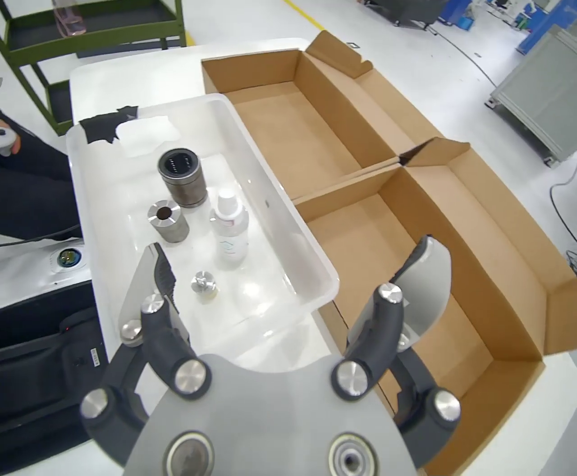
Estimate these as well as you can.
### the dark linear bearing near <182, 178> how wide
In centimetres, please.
That'd be about 5.0 cm.

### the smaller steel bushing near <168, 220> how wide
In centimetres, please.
That'd be about 3.5 cm.

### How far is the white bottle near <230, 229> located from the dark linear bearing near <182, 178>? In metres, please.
0.106 m or so.

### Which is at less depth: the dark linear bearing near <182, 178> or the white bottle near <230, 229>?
It looks like the white bottle is nearer.

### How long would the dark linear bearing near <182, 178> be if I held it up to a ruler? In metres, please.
I'd guess 0.080 m.

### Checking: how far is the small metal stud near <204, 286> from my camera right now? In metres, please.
It's about 0.233 m away.

